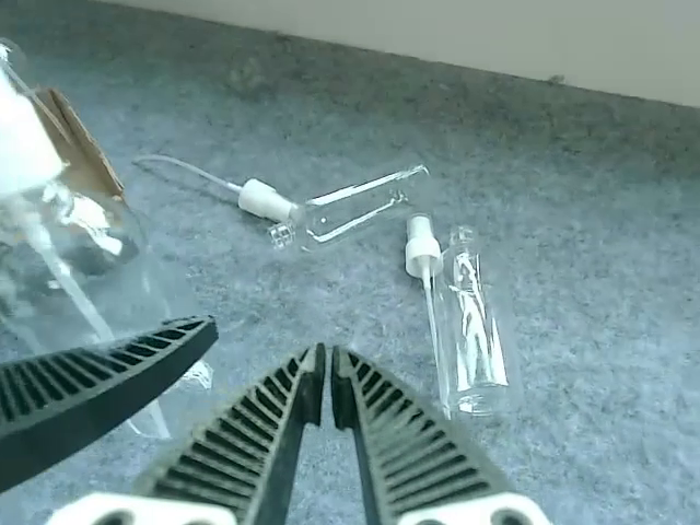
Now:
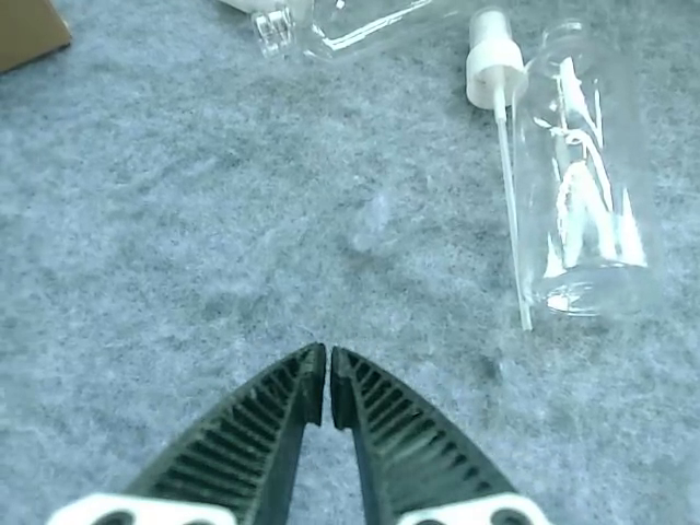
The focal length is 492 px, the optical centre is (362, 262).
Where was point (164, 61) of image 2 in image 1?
[206, 252]
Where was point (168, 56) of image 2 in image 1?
[209, 248]
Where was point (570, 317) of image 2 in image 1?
[476, 416]
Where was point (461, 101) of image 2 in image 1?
[403, 272]
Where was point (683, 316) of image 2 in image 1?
[548, 412]
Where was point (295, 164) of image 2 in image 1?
[296, 320]
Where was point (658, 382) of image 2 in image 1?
[533, 457]
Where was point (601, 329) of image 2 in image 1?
[496, 423]
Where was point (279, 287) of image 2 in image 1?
hidden
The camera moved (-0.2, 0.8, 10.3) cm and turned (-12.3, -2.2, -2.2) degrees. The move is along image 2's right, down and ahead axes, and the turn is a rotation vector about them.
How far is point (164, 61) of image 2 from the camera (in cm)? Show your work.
Match in image 1: (206, 252)
Lens distortion: small
Without the rotation = (206, 252) rotated by (12.3, 2.2, 2.2) degrees = (225, 139)
Shift in y = 139 - 61 = 78 px
Pixels from centre = 139 - 262 = -123 px
Depth = (focal length * move down - pixels from centre * move ahead) / shift = (492 * 0.8 - (-123) * 10.3) / 78 = (393.6 - (-1266.9)) / 78 = 1660.5 / 78 = 21.3 cm
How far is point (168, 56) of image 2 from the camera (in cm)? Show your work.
Match in image 1: (209, 248)
Lens distortion: small
Without the rotation = (209, 248) rotated by (12.3, 2.2, 2.2) degrees = (228, 135)
Shift in y = 135 - 56 = 79 px
Pixels from centre = 135 - 262 = -127 px
Depth = (focal length * move down - pixels from centre * move ahead) / shift = (492 * 0.8 - (-127) * 10.3) / 79 = (393.6 - (-1308.1)) / 79 = 1701.7 / 79 = 21.5 cm
